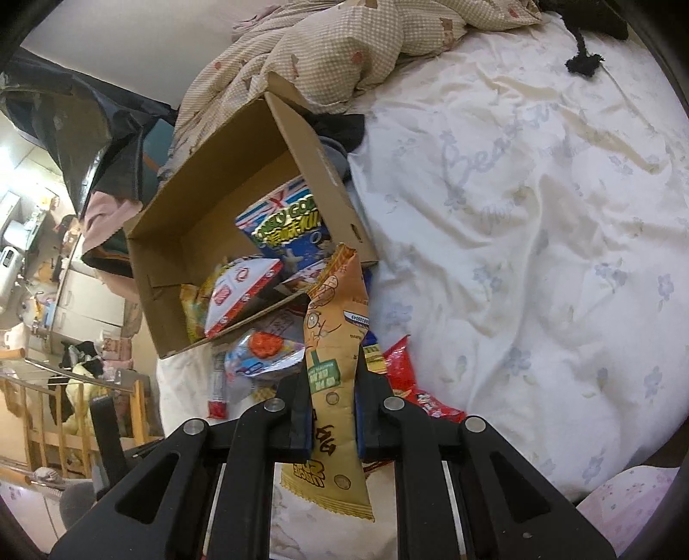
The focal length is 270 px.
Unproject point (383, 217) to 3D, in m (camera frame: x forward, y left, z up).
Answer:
(0.260, -0.051, 0.070)

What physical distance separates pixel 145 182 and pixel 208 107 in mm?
355

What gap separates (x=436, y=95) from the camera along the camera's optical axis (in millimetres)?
266

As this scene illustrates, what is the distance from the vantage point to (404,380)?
0.18m

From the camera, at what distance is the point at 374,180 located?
0.28 m

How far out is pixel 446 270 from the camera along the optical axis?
210 millimetres

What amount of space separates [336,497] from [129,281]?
779 mm

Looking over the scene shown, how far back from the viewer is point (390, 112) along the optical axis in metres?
0.30

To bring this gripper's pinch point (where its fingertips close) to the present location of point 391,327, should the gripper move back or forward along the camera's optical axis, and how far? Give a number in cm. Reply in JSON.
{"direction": "forward", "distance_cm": 9.7}

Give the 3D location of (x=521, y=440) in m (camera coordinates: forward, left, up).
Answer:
(0.131, -0.136, -0.112)

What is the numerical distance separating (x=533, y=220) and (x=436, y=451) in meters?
0.19

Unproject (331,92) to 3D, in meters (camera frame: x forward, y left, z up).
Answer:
(0.330, 0.003, 0.299)

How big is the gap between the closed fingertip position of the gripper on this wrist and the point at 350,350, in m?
0.04

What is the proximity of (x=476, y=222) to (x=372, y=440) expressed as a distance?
204mm

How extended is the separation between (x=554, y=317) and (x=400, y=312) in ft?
0.43

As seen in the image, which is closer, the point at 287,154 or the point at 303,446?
the point at 303,446

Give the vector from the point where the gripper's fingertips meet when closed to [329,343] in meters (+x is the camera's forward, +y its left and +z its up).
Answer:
(-0.031, 0.003, 0.015)

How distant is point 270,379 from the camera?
0.737 ft

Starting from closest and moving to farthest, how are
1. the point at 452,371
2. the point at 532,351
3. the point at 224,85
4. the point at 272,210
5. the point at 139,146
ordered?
1. the point at 532,351
2. the point at 452,371
3. the point at 272,210
4. the point at 224,85
5. the point at 139,146

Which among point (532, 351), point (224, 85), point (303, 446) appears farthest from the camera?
point (224, 85)

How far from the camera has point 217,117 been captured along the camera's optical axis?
483 mm

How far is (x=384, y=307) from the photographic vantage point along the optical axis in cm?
23.5

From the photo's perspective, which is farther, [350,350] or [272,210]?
[272,210]

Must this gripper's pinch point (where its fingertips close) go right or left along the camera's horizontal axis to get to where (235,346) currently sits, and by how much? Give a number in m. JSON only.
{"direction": "left", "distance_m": 0.090}

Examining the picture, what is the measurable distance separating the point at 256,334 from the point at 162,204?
21.5 centimetres

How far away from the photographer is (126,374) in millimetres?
1303

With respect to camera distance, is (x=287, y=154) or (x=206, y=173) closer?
(x=206, y=173)
